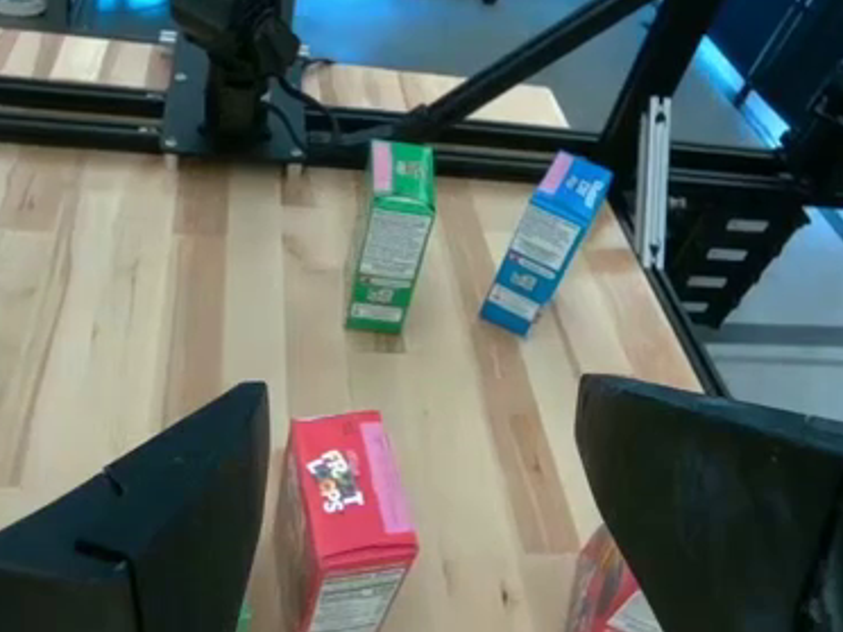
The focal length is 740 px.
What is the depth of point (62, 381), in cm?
47.5
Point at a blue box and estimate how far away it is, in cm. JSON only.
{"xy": [556, 223], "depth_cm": 50.4}
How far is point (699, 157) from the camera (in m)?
0.798
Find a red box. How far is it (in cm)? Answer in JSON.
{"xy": [343, 519], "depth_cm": 30.9}
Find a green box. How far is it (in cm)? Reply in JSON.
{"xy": [399, 211], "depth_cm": 46.7}
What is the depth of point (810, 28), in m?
2.954
